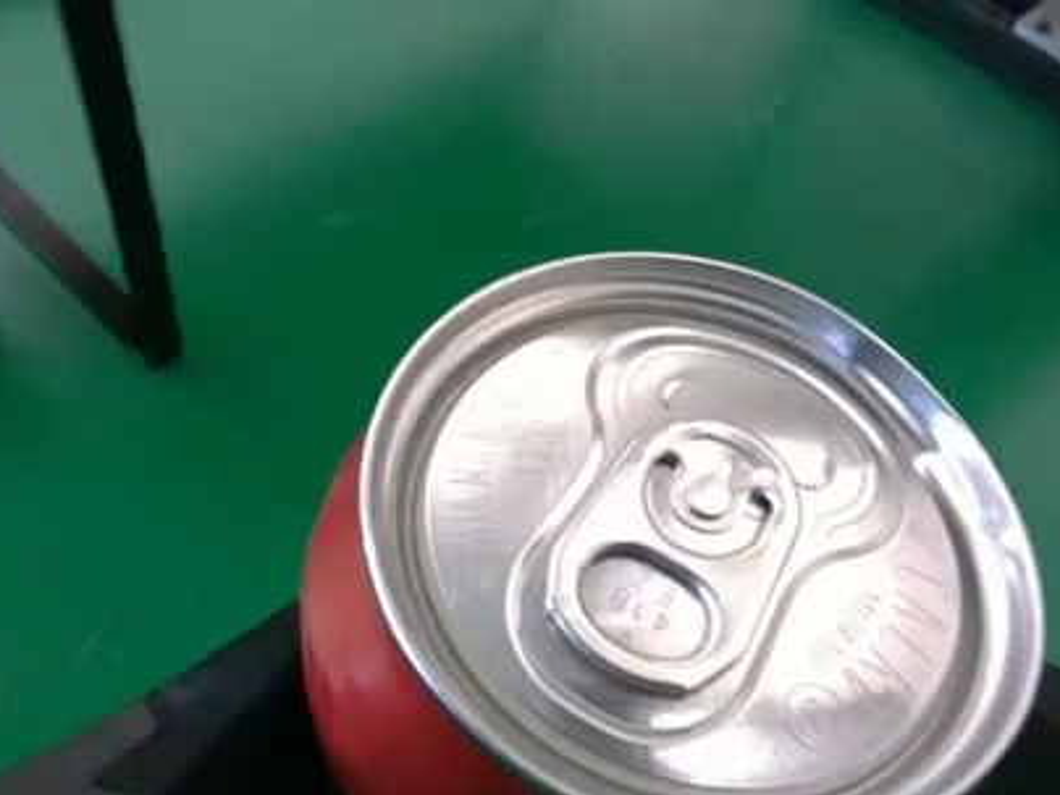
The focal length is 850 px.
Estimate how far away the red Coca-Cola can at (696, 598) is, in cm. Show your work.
Real size ≈ 6.8 cm
Edges: (303, 598), (1040, 598)
Size in the image = 1040 − 303 = 737 px
Depth = focal length × real size ÷ size in the image = 850 × 6.8 ÷ 737 = 7.8 cm
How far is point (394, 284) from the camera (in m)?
0.268
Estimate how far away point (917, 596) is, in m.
0.076
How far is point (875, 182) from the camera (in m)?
0.349
